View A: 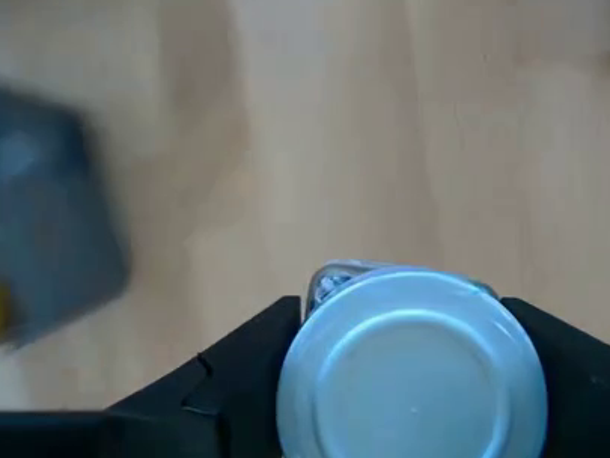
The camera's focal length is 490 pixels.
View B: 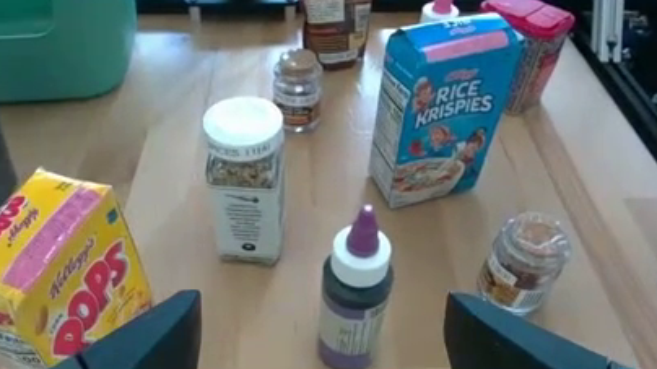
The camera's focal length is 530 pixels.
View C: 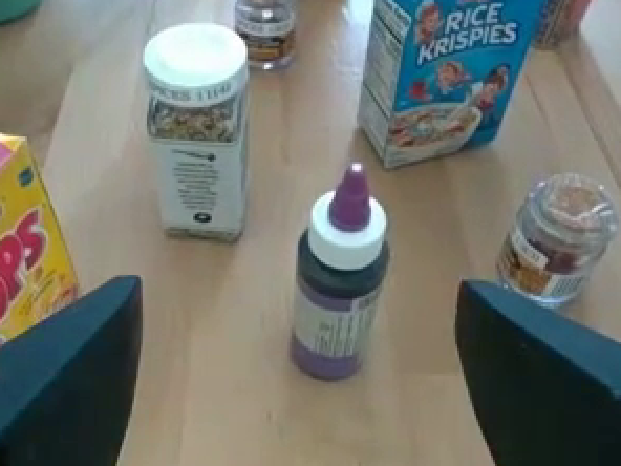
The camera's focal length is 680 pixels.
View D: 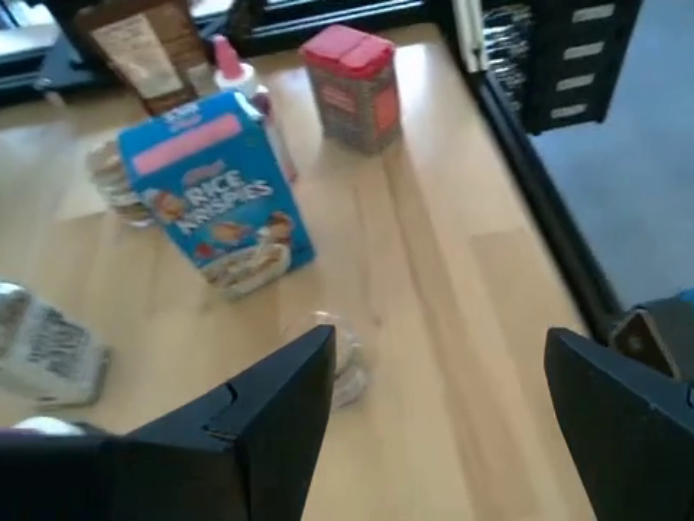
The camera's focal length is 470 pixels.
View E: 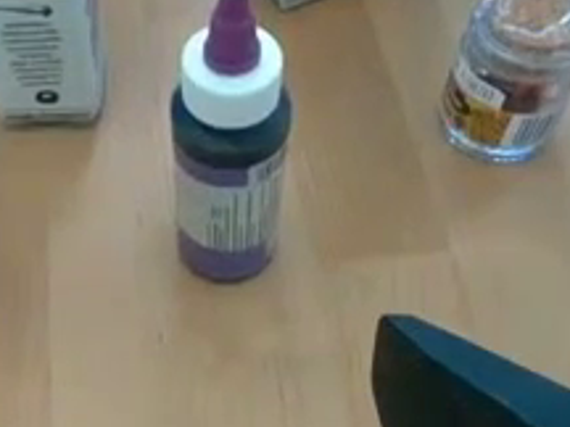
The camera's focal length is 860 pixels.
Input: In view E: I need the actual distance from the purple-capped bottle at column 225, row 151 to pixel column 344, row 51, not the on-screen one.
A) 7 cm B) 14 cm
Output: B
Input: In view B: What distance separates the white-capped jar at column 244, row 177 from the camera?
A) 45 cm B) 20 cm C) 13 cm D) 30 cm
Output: D
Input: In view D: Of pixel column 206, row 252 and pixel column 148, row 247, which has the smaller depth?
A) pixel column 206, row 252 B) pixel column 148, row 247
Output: A
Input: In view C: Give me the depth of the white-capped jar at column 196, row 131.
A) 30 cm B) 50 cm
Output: A
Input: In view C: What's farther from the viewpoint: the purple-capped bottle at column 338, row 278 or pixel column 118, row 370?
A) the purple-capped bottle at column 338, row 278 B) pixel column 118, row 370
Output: A
